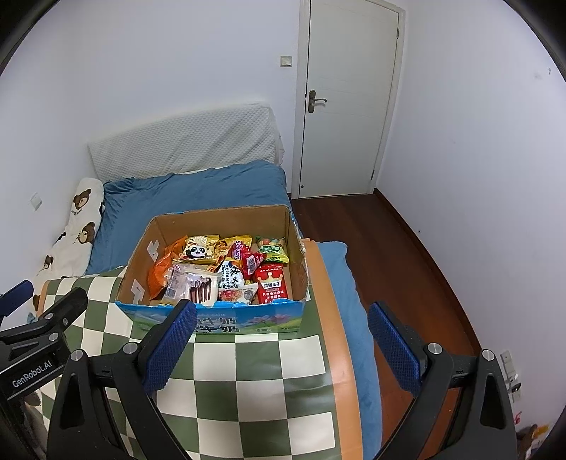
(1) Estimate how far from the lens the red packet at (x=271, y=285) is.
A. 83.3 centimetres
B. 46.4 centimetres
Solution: B.
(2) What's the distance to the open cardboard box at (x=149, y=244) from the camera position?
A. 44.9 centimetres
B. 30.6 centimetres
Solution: A.
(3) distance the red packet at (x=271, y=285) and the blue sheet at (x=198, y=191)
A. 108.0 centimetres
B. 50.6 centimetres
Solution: A.
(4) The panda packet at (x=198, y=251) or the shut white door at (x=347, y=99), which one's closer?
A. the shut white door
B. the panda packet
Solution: B.
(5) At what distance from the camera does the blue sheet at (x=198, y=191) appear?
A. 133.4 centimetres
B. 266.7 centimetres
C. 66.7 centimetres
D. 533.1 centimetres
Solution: A.
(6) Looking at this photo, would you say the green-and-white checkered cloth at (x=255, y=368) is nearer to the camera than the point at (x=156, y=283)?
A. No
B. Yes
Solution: B.
